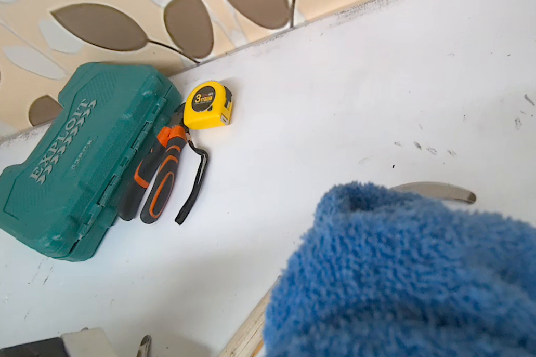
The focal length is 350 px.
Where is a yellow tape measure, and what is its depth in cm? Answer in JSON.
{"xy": [209, 100], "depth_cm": 42.5}
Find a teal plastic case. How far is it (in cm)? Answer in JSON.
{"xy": [50, 201], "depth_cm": 40.0}
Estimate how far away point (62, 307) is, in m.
0.40
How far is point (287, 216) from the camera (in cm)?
34.4
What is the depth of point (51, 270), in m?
0.44
